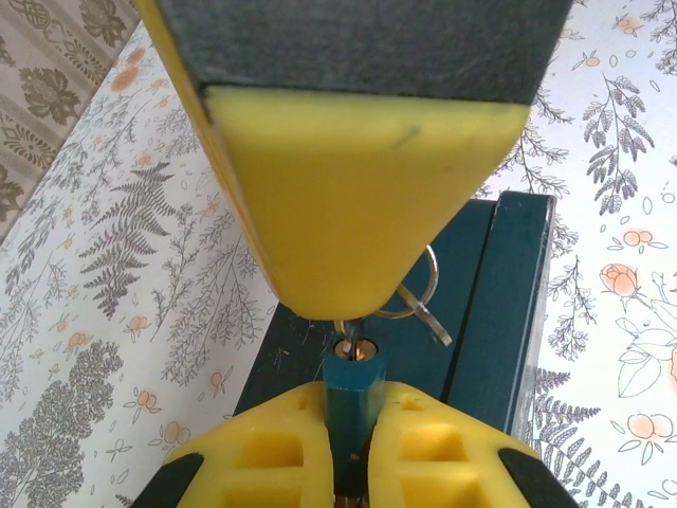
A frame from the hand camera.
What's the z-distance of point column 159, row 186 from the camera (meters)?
Around 0.390 meters

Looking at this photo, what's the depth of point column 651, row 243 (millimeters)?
Around 224 millimeters

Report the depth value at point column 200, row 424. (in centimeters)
Around 26.3 centimeters

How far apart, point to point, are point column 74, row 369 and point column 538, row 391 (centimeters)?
Around 32.7 centimeters

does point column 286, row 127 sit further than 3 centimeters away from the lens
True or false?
True

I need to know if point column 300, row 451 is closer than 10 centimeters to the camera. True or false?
True

